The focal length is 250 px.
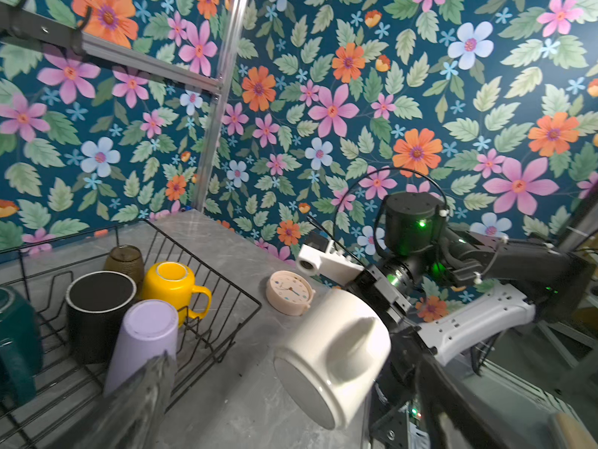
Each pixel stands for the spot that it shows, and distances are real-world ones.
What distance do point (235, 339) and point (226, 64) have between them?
0.743 meters

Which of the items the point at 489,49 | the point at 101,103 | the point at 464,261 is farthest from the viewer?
the point at 489,49

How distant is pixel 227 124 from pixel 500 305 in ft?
2.809

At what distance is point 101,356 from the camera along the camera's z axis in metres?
0.359

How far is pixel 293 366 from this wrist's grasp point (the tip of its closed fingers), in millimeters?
119

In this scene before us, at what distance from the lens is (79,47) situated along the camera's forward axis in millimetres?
431

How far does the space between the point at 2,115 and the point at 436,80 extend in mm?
879

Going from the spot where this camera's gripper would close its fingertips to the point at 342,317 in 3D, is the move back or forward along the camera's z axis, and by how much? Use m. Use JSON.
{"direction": "forward", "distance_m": 0.127}

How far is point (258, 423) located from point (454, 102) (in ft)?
2.523

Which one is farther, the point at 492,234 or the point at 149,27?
the point at 492,234

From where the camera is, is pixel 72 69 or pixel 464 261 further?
pixel 72 69

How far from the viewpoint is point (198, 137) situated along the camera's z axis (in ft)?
2.734

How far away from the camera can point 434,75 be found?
0.632 m

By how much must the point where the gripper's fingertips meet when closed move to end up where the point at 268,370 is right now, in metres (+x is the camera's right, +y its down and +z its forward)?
(-0.057, 0.213, 0.390)

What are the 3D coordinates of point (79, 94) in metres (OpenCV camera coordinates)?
(-0.438, -0.242, 0.495)

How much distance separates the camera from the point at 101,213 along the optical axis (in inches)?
25.00

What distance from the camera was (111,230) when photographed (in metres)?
0.681

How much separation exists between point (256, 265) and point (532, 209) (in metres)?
0.732

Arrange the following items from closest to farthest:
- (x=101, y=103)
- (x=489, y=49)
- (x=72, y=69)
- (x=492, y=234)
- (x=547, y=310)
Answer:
(x=547, y=310) < (x=72, y=69) < (x=101, y=103) < (x=489, y=49) < (x=492, y=234)

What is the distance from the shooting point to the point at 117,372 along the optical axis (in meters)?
0.301

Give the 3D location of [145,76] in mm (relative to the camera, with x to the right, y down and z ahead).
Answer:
(-368, -330, 597)

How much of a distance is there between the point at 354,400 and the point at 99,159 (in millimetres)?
694

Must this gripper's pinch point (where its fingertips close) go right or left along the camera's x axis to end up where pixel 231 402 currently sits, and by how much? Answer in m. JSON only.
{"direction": "left", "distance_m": 0.109}

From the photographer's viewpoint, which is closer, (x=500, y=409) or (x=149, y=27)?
(x=149, y=27)

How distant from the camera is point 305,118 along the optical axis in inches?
30.13

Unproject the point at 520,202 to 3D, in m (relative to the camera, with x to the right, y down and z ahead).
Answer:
(0.550, -0.050, 0.637)

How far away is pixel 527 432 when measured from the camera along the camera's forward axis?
1.924 feet
